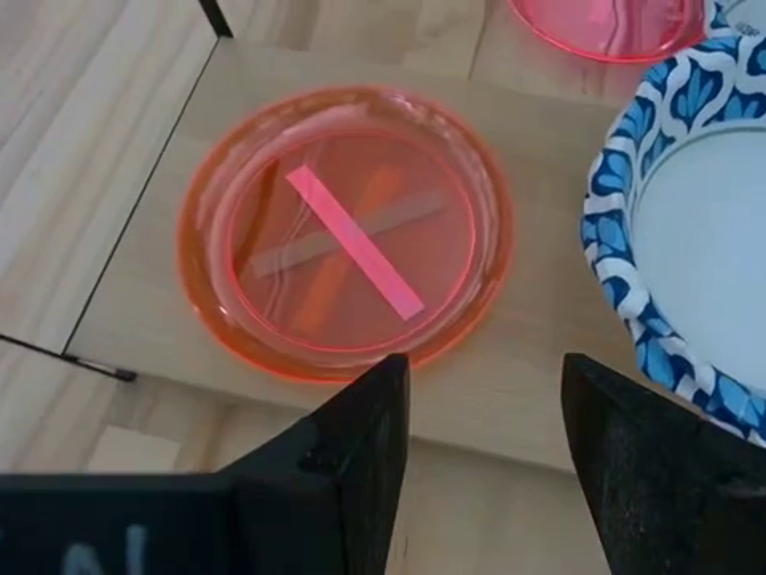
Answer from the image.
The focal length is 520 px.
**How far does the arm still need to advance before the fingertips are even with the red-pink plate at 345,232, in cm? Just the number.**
15.0

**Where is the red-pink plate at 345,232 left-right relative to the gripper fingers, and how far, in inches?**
2.4 left

